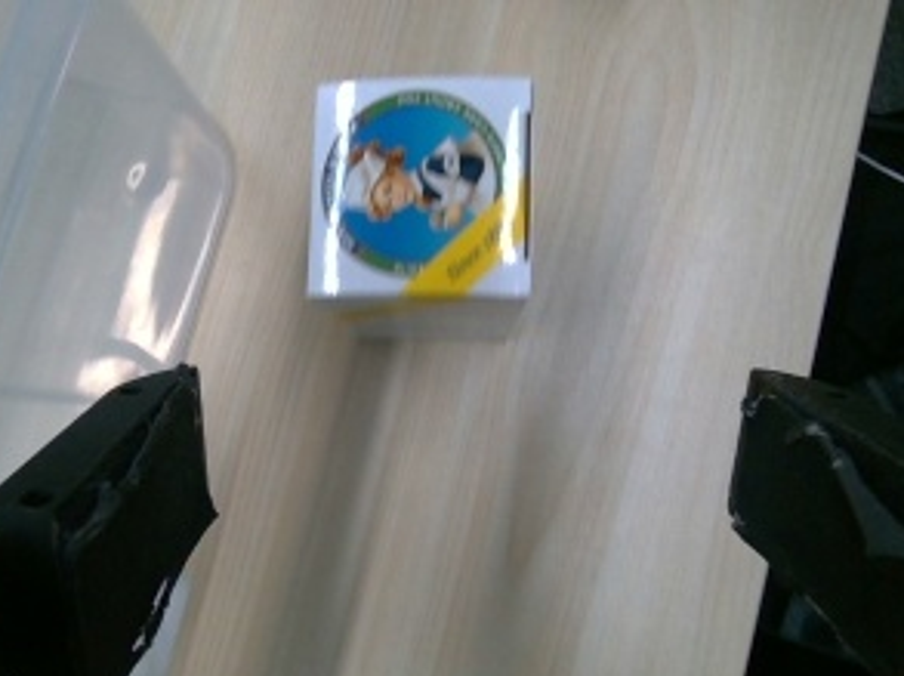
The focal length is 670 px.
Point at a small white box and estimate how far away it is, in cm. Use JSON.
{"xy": [421, 270], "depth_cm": 13.1}
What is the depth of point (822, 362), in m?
0.231
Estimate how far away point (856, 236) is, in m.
0.236
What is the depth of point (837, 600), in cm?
7.7
